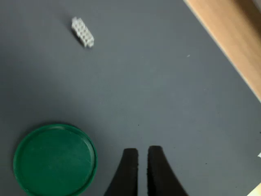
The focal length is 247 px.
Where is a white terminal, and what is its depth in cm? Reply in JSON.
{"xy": [82, 31], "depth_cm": 26.5}
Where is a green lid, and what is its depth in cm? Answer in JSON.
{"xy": [55, 158], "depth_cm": 26.9}
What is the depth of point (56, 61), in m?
0.263
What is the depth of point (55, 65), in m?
0.263
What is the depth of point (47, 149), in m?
0.267
